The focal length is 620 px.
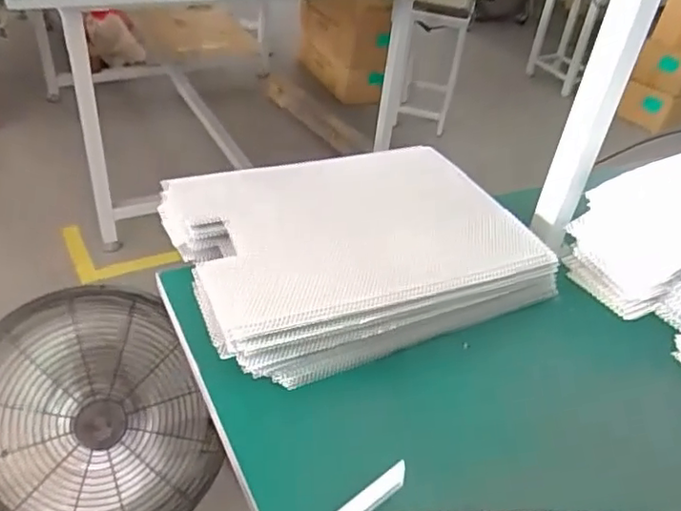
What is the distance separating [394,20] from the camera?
210.0 cm

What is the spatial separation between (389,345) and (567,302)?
0.713ft

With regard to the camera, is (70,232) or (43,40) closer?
(70,232)

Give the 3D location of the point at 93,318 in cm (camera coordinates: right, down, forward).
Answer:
(-43.1, 11.1, 107.7)

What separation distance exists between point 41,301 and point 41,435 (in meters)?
0.225

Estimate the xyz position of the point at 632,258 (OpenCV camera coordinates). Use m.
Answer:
(0.325, 0.004, 0.685)

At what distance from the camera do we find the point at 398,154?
0.752 m

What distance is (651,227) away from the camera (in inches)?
26.82

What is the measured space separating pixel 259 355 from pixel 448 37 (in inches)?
81.41

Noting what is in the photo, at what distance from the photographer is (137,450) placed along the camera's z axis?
3.392ft

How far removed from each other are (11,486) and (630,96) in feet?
8.187

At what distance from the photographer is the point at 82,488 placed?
3.315ft

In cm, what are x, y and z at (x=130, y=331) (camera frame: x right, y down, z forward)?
(-37.0, 13.4, 108.6)

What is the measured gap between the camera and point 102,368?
107.7 centimetres

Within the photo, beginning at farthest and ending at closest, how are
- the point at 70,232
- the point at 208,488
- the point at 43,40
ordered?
1. the point at 43,40
2. the point at 70,232
3. the point at 208,488

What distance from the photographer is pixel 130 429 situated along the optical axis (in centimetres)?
102.9

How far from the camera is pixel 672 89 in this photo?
2.466m

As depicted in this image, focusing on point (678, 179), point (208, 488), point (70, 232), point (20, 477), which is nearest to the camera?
point (678, 179)

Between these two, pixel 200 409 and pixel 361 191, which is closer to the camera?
pixel 361 191

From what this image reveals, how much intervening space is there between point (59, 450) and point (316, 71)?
6.684ft

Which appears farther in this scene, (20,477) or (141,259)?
(141,259)

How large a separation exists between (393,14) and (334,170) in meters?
1.556

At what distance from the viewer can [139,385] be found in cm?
108.4
